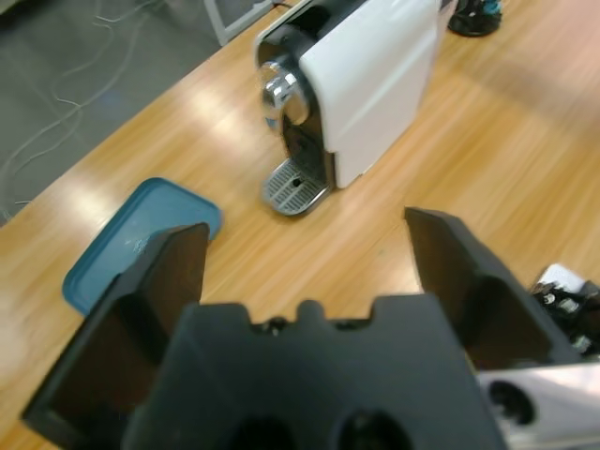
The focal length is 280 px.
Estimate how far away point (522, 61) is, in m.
0.477
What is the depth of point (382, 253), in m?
0.388
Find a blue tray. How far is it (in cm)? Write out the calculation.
Position in the image: (159, 205)
Opposite edges: (66, 277), (200, 197)
Size in pixels = sqrt((200 - 66)^2 + (277 - 197)^2) = 156 px
Real size ≈ 23.4 cm
Depth = focal length * real size / size in pixels = 280 * 23.4 / 156 = 42.0 cm
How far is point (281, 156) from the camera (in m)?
0.465
